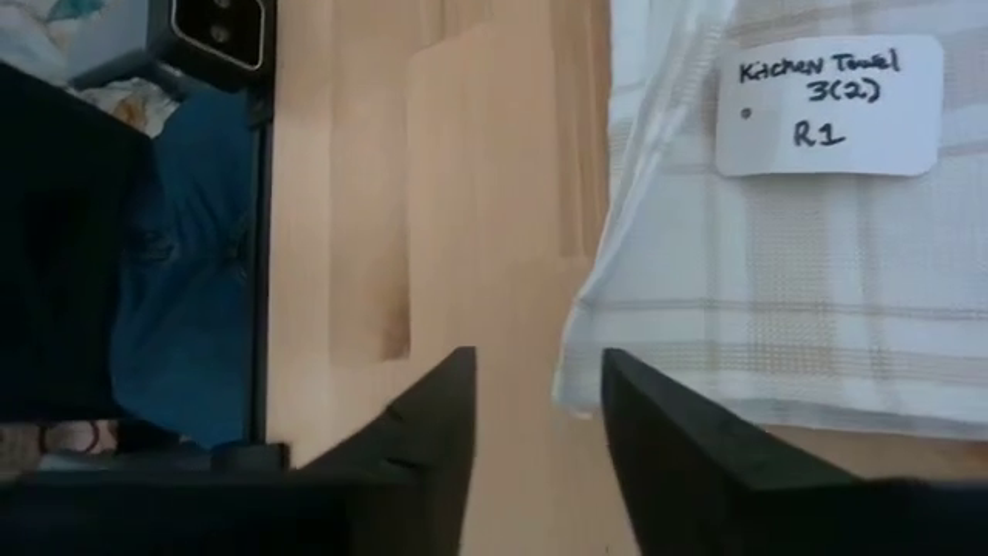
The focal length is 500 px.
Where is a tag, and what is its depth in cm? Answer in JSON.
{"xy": [829, 105], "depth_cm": 13.2}
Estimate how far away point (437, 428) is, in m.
0.07
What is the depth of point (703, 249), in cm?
14.7
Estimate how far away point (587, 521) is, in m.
0.16
